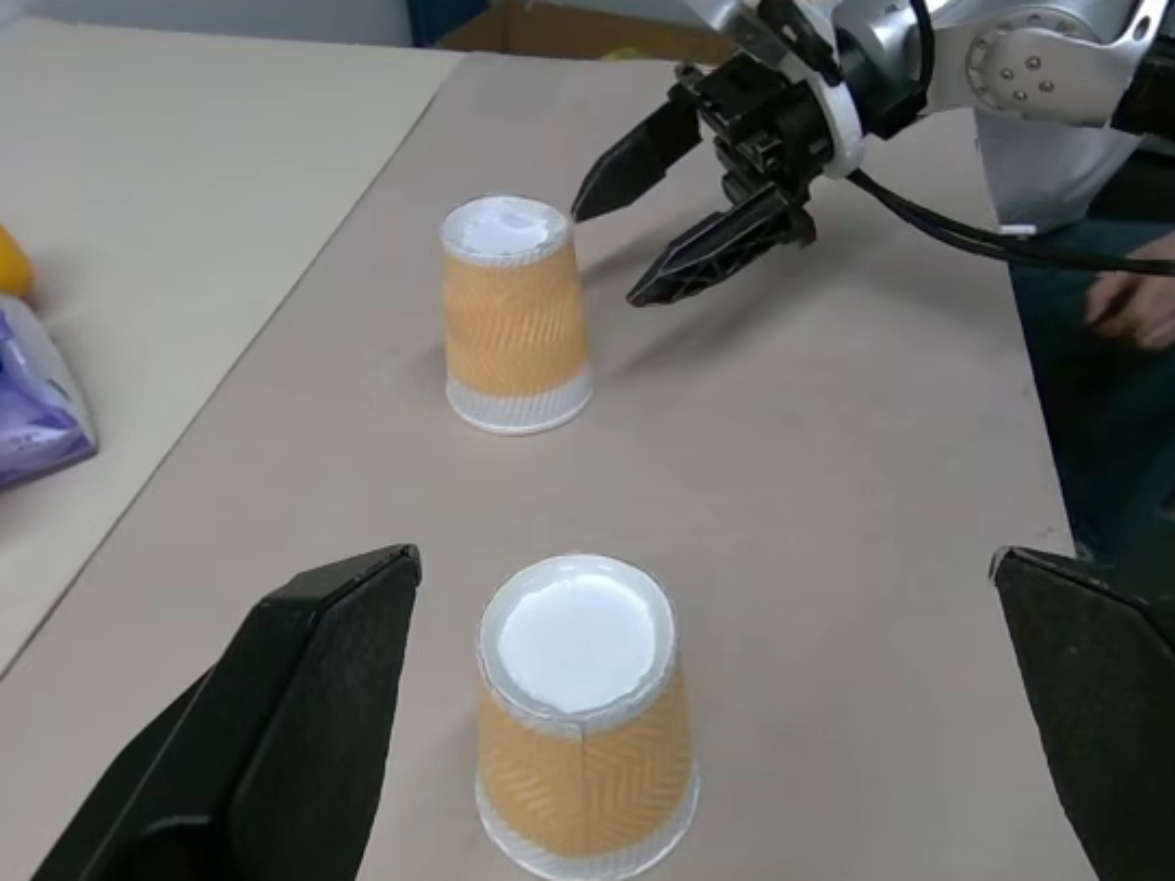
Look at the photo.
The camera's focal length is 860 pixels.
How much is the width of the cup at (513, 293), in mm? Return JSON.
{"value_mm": 59}
